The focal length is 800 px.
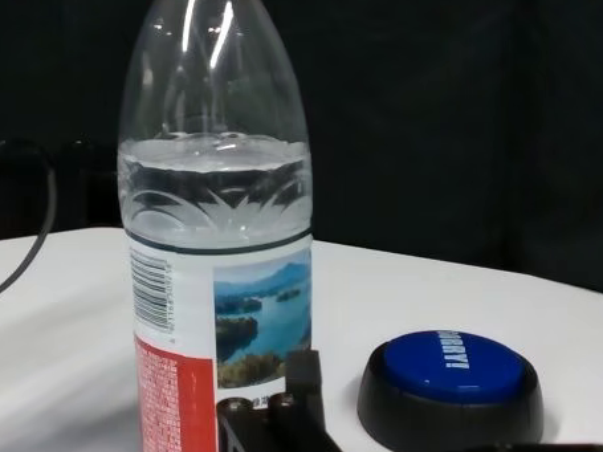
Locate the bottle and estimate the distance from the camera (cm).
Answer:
(219, 320), 24.7 cm

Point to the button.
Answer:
[449,378]

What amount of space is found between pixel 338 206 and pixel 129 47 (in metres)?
0.22

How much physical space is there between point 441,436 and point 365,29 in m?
0.34

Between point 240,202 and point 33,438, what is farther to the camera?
point 33,438

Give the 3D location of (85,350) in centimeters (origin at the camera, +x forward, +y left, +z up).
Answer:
(46.2, 12.5, -7.2)

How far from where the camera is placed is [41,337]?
1.574 ft

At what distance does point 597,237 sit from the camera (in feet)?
1.86

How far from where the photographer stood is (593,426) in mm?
395

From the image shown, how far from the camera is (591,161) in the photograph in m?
0.56

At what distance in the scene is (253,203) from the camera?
0.24 meters

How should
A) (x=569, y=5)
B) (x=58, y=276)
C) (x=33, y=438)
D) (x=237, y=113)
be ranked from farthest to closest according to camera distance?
(x=58, y=276), (x=569, y=5), (x=33, y=438), (x=237, y=113)

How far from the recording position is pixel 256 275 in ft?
0.81

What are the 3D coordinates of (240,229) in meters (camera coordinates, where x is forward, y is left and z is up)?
(0.240, 0.018, -0.001)

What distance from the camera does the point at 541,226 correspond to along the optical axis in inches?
23.44

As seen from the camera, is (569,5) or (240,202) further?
(569,5)

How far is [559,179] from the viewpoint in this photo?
57.5 centimetres

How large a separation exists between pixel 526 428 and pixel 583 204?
25.3cm

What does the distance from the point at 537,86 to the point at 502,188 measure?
8.4 centimetres
